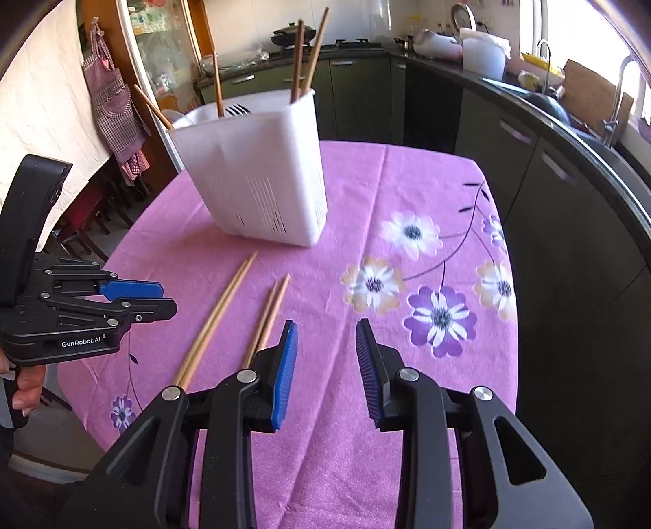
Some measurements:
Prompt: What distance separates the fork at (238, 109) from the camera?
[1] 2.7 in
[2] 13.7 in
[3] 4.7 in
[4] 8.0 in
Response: 4

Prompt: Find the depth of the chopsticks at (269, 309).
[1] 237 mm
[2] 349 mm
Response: 1

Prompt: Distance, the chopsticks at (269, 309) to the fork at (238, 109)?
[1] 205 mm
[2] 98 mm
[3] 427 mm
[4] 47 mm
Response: 1

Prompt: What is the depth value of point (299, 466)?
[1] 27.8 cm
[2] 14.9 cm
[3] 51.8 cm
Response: 2

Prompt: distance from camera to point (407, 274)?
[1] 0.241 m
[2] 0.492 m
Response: 1

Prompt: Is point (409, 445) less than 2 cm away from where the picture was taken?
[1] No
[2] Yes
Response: 1

